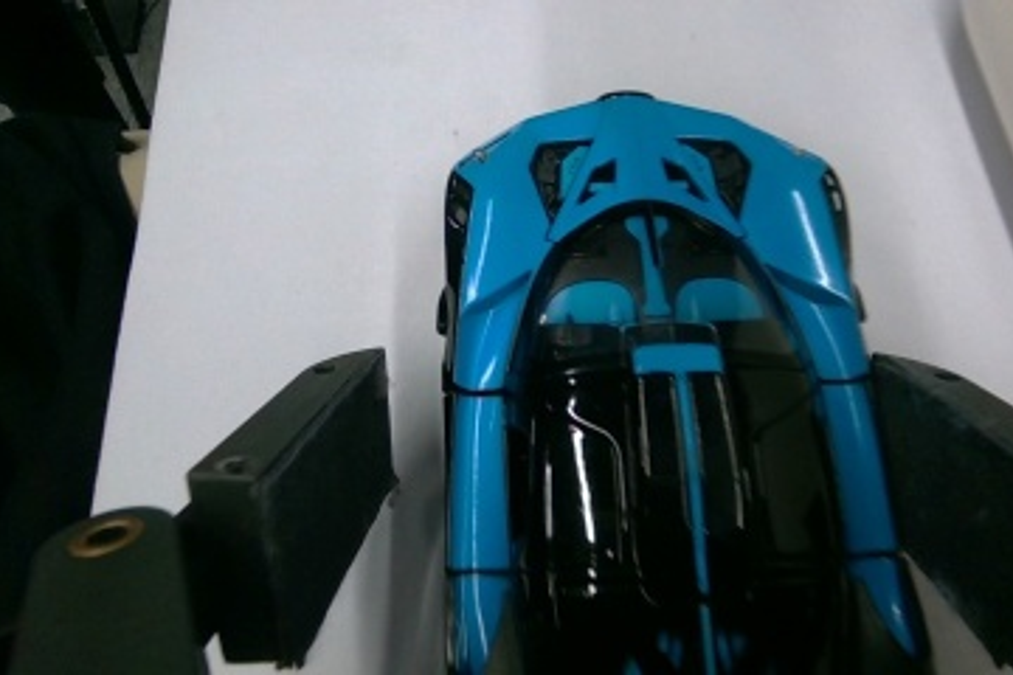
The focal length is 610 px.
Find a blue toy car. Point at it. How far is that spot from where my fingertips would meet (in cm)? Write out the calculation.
Where the fingertips would meet: at (609, 384), depth ≈ 11.2 cm
Blue toy car: at (673, 541), depth ≈ 6.4 cm
Forward = object depth - fingertip depth = 6.4 - 11.2 = -4.8 cm
Right of the fingertips ≈ 0.3 cm
Down from the fingertips ≈ 1.3 cm
Total distance = √(forward² + right² + down²) = √((-4.8)² + 0.3² + 1.3²) = 5.0 cm
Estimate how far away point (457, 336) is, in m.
0.092
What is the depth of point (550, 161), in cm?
10.6
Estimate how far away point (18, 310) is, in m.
0.181
